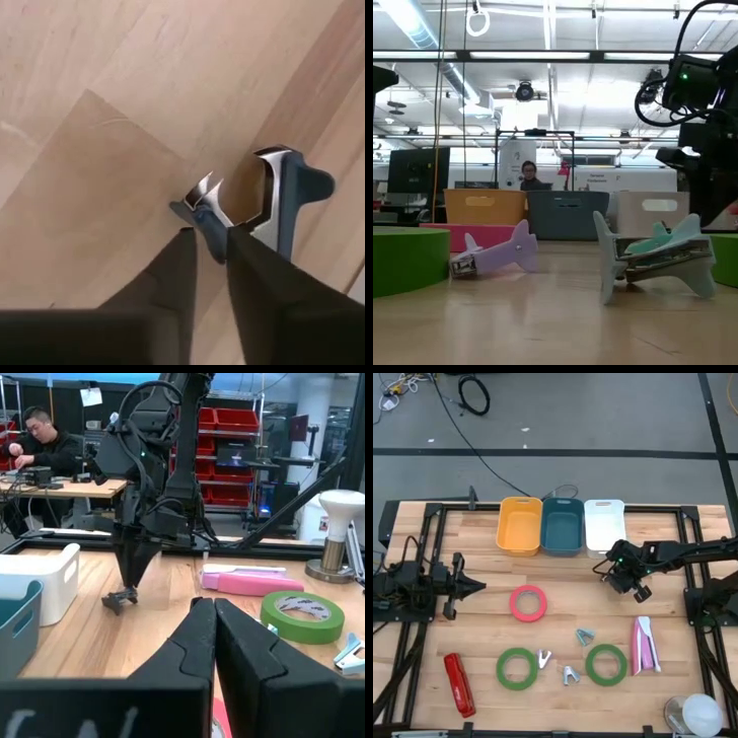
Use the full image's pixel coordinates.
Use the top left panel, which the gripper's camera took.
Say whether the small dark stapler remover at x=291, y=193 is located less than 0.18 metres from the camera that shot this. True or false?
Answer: True
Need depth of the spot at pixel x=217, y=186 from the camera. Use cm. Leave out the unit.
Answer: 14
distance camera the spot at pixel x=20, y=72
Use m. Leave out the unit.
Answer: 0.12
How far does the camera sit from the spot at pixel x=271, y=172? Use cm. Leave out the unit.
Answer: 13
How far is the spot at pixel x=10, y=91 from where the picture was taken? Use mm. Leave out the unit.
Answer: 115
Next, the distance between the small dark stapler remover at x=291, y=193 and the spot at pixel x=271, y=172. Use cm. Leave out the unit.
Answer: 1
